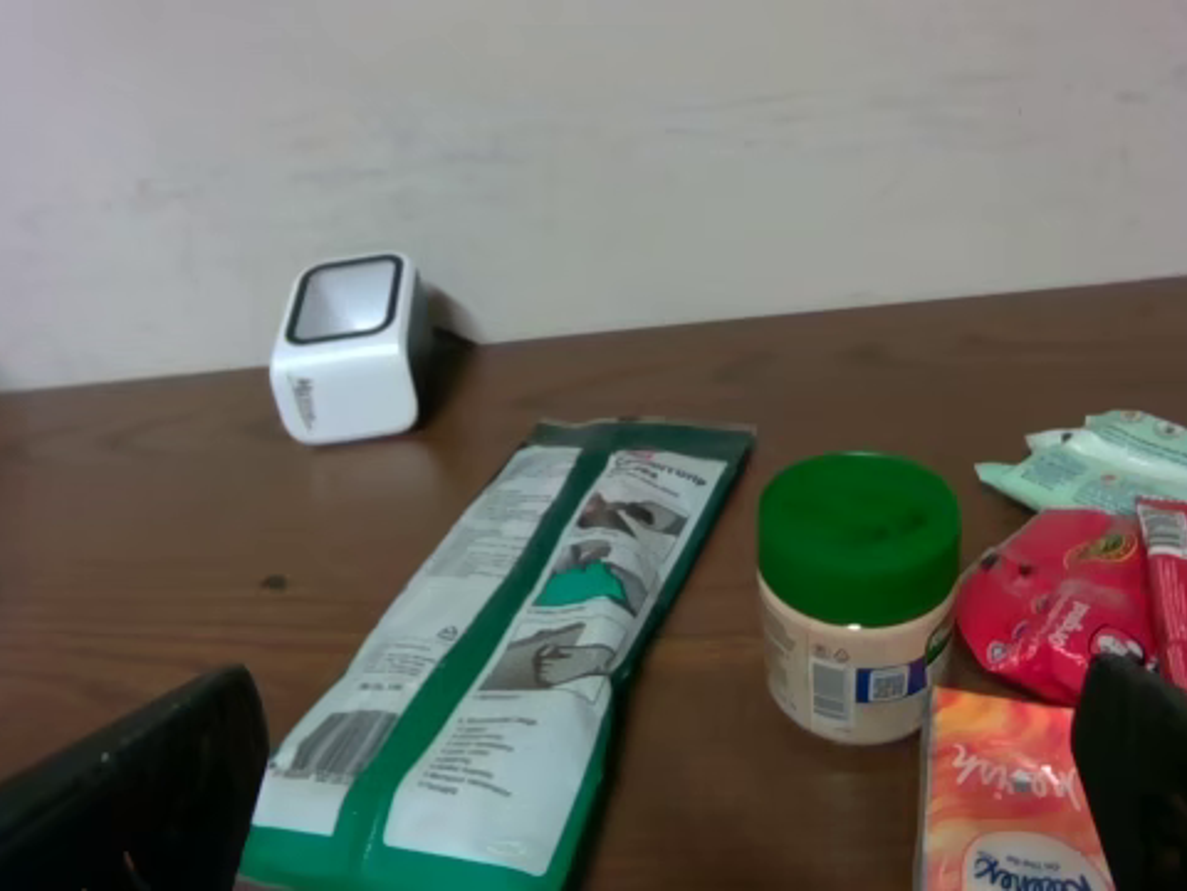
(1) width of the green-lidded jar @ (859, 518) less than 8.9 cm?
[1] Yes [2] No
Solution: [1] Yes
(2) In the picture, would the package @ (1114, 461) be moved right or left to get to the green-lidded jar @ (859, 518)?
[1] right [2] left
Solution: [2] left
